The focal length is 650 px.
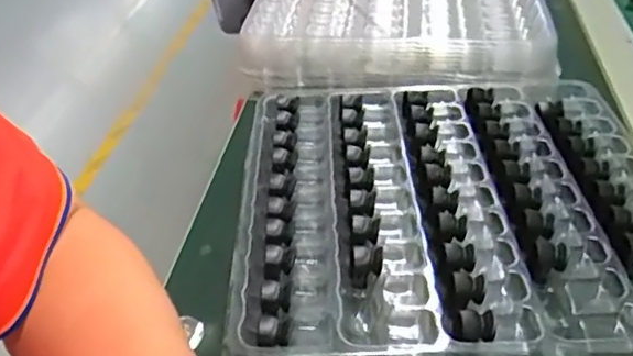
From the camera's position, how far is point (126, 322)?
0.285 m

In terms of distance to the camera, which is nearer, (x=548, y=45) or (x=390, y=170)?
(x=390, y=170)

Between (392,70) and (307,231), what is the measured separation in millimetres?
192

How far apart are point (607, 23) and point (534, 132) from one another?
0.836 ft

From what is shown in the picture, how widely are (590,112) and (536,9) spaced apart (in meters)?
0.144

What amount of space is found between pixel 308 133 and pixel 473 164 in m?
0.118

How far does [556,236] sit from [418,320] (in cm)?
9.4

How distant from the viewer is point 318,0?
596 millimetres

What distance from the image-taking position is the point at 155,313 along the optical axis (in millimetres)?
289

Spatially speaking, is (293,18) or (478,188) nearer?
(478,188)

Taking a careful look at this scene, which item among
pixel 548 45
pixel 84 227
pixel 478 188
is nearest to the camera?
pixel 84 227

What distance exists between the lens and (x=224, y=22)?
4.695 feet

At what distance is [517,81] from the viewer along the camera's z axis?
499mm

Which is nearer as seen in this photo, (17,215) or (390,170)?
(17,215)

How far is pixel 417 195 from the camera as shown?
0.401m

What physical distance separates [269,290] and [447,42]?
0.286 metres

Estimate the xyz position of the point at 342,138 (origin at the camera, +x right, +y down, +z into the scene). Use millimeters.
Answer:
(18, -27, 445)

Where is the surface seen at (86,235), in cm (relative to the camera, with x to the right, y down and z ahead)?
(-12.0, 3.0, 33.2)

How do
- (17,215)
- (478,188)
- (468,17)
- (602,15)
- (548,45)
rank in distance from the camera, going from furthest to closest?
(602,15)
(468,17)
(548,45)
(478,188)
(17,215)

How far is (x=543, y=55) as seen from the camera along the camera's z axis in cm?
50.7

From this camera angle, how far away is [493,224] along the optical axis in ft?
1.231

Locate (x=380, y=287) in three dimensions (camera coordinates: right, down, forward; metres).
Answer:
(0.034, 0.059, 0.347)

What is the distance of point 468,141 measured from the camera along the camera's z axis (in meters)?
0.435
